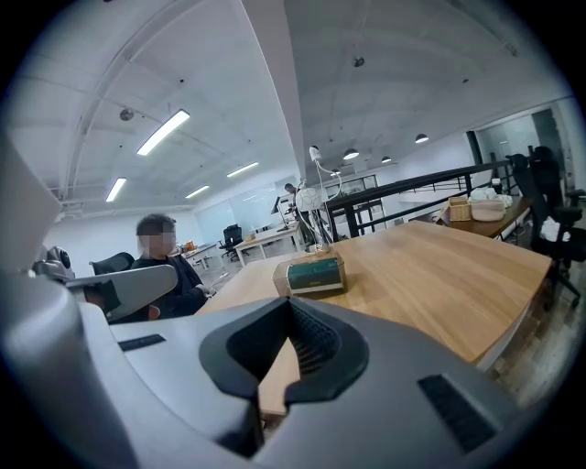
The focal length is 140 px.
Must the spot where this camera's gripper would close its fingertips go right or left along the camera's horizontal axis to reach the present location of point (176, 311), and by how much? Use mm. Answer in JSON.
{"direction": "left", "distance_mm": 568}

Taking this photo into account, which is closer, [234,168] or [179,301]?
[179,301]

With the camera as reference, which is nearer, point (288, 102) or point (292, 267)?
point (292, 267)

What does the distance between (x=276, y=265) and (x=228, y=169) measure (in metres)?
6.001

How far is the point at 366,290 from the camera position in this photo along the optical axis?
357 mm

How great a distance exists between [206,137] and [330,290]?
472.4 centimetres

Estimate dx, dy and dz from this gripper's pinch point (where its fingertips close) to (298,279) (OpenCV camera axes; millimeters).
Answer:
(33, 98, 307)

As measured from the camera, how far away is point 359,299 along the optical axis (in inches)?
13.13

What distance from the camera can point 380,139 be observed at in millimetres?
4691

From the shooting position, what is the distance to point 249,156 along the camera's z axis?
4974mm

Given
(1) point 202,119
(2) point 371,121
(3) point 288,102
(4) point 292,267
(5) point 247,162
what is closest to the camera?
(4) point 292,267

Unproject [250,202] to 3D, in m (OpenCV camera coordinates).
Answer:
(-1.708, -1.194, 5.734)

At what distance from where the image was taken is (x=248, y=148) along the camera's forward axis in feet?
14.793

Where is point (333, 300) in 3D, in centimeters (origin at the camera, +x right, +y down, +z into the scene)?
(12.5, 20.3, 36.8)

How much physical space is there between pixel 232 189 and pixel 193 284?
18.635ft

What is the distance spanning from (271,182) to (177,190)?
4.333m

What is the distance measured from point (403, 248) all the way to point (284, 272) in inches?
20.13

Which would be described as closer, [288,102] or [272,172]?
[288,102]

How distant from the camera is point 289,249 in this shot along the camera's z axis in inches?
160.12

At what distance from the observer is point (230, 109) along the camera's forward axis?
250.4cm

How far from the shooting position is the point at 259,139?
4.167 metres

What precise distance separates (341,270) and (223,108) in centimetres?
395.5

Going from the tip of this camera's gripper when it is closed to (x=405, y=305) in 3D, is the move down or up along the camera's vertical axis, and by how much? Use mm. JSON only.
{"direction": "down", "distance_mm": 125}

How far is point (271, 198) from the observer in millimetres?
5638

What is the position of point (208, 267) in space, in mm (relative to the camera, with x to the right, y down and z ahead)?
(-3070, 1388, 4662)

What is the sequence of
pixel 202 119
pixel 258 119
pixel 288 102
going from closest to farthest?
pixel 288 102, pixel 202 119, pixel 258 119

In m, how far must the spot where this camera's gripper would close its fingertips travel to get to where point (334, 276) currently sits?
0.322
